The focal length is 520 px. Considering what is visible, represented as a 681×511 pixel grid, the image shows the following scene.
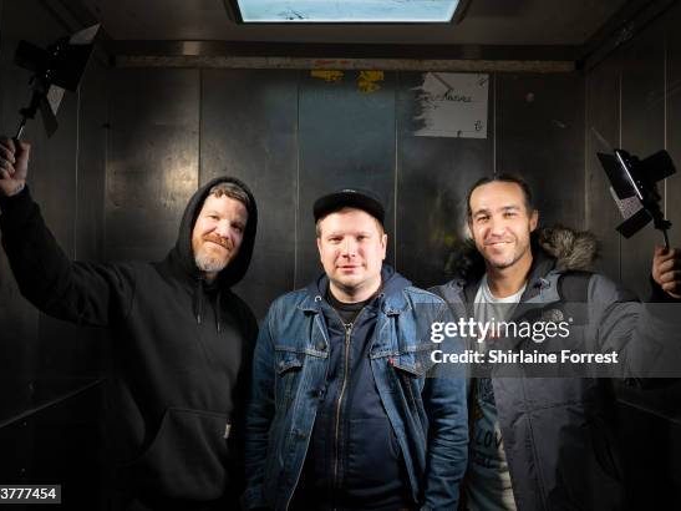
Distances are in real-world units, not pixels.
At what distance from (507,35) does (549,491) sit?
3.36 ft

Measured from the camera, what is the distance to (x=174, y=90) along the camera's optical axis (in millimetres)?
1178

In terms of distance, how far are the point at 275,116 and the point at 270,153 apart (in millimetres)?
86

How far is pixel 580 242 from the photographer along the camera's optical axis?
3.74 feet

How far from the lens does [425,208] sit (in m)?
1.17

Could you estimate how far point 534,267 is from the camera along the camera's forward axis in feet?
3.70

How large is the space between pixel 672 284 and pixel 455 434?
56 cm

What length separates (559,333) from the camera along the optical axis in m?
1.14

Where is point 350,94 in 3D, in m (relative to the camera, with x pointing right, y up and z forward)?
(0.02, 0.37, 1.18)

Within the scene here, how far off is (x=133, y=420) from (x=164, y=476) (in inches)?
5.5

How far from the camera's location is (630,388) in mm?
1128

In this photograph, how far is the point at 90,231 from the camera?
1.15m

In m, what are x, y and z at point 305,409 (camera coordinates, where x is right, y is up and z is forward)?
(-0.08, -0.33, 1.13)

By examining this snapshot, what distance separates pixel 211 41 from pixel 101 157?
0.36 metres

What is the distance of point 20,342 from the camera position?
1.06 m

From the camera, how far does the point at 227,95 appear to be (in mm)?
1182

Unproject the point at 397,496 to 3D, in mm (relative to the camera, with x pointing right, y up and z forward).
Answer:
(125, -526, 1129)

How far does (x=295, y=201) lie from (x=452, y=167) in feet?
1.19
